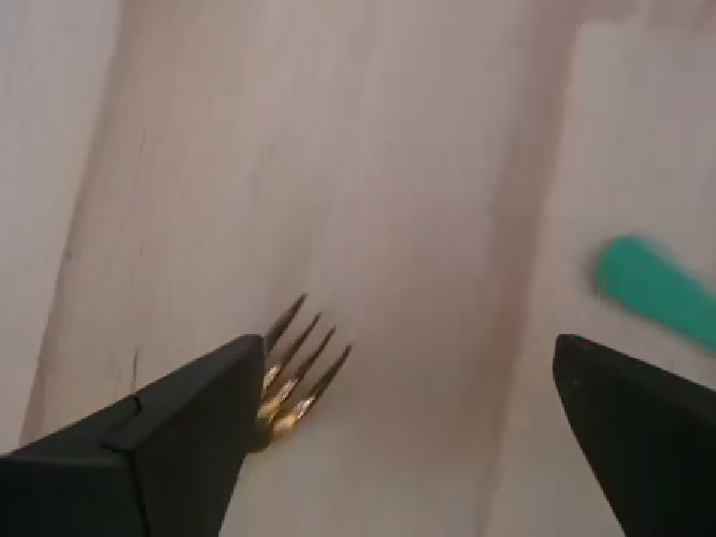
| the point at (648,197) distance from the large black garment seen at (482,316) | Not found. |
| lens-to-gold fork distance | 13.9 centimetres. |
